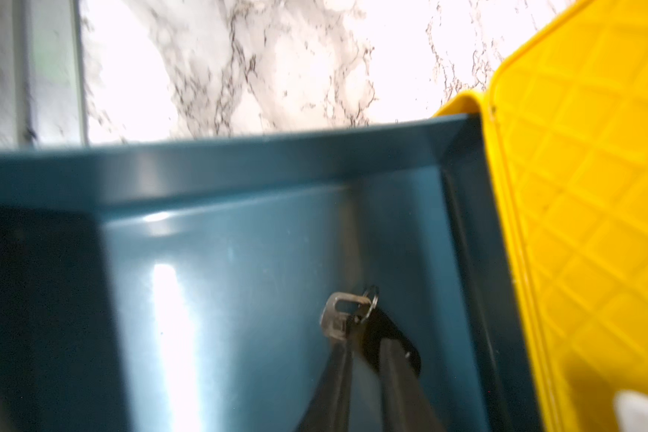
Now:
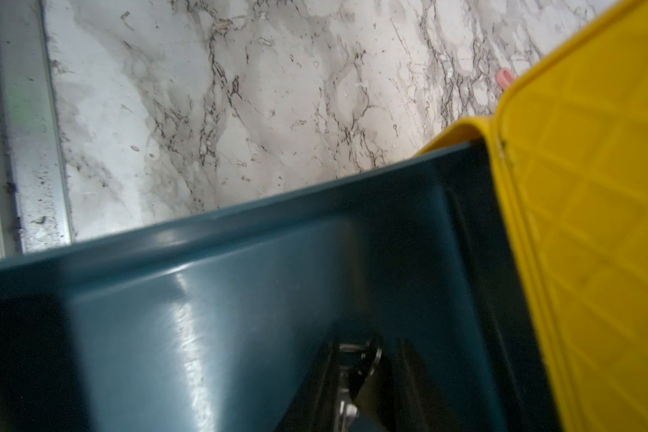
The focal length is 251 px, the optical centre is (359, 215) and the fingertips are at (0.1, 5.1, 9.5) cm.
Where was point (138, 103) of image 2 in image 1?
[160, 69]
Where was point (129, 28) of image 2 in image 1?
out of view
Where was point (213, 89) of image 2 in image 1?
[231, 64]
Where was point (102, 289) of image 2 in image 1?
[130, 218]
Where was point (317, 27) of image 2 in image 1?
[331, 20]
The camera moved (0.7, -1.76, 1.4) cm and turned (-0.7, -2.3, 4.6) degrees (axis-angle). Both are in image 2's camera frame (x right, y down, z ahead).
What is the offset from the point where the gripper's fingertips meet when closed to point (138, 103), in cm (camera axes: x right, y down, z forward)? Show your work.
In image 1: (160, 69)
Lens distortion: small
Corrected for the turn = (160, 69) rotated by (0.7, 2.3, -4.6) degrees = (164, 85)
Shift in x = 164 − 138 = 26 px
Pixels from centre = 164 − 359 = -195 px
Depth = (focal length × move right − pixels from centre × move ahead) / shift = (251 × 0.7 − (-195) × 1.4) / 26 = (175.7 − (-273)) / 26 = 448.7 / 26 = 17.3 cm
Right of the camera ≈ -15.3 cm
Down from the camera ≈ -7.2 cm
From the fingertips = (right, down, depth) − fingertips = (-15.3, -7.2, 17.3) − (0.1, 5.1, 9.5) = (-15.4, -12.3, 7.8) cm
Between the fingers? no
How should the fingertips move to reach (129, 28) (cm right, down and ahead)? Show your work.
In image 1: out of view, so can't triangulate
Depth ≈ 17.0 cm
Right of the camera ≈ -15.6 cm
Down from the camera ≈ -11.8 cm
From the fingertips = (right, down, depth) − fingertips = (-15.6, -11.8, 17.0) − (0.1, 5.1, 9.5) = (-15.7, -16.9, 7.5) cm
Between the fingers? no
